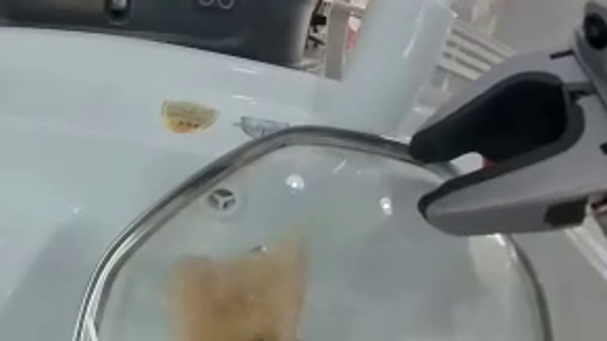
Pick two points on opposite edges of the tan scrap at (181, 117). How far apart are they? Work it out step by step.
True size ≈ 3.8 cm
Edges: (161, 117), (215, 117)
Apparent size = 215 - 161 = 54 px
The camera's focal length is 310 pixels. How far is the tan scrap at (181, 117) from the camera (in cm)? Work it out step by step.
Distance = focal length × true size / apparent size = 310 × 3.8 / 54 = 21.8 cm
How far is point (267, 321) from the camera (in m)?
0.103
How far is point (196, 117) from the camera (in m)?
0.216
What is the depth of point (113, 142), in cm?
17.7
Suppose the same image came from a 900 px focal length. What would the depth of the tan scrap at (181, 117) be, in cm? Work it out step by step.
Distance = focal length × true size / apparent size = 900 × 3.8 / 54 = 63.3 cm
